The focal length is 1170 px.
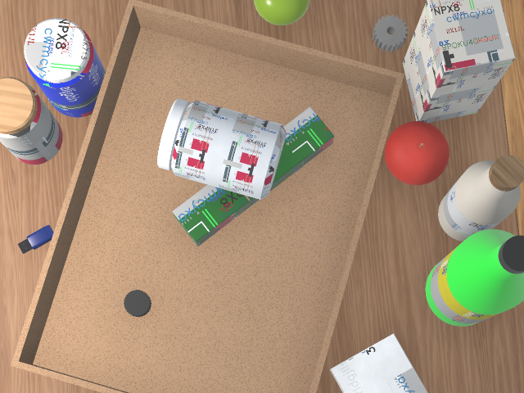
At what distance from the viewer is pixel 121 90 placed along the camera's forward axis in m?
1.29

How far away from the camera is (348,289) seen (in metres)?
1.26

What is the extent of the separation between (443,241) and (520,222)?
828 mm

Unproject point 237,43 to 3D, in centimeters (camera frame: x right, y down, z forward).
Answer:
(-2.6, -16.5, 126.4)

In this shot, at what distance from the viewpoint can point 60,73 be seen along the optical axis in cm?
115.1

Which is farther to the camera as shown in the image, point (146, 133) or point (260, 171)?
point (146, 133)

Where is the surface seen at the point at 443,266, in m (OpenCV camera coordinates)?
(0.176, 0.068, 1.141)

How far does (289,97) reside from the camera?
1.29m

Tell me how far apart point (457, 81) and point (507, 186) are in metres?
0.14

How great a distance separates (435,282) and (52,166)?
433mm

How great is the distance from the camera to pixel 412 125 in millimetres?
1235

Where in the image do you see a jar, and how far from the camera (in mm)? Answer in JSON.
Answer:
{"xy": [221, 147], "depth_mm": 1163}

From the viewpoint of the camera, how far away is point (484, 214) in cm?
112.2

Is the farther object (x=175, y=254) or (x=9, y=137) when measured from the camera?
(x=175, y=254)

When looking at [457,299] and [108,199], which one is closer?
[457,299]

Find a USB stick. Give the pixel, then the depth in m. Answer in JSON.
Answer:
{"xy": [37, 239], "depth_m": 1.259}

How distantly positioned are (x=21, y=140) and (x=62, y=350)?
0.764 feet

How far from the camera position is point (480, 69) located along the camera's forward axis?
43.48 inches

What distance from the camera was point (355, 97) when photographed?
129.3 cm
